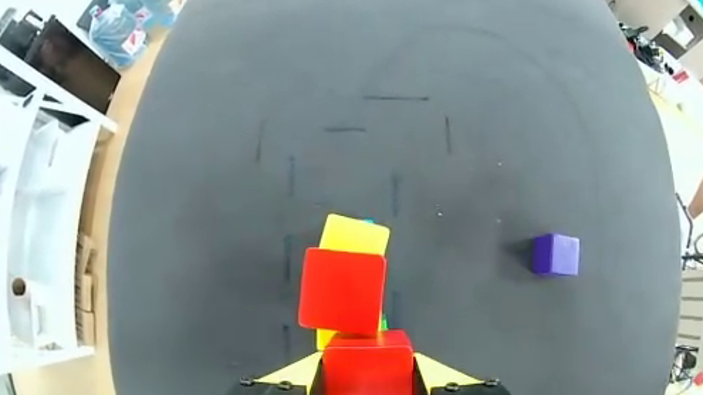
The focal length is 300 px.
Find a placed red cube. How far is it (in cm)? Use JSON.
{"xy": [342, 286], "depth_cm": 10.9}
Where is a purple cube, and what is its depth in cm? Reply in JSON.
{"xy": [557, 252], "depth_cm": 19.5}
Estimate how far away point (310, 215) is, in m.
0.231
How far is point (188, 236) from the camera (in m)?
0.231
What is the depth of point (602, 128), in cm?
23.8
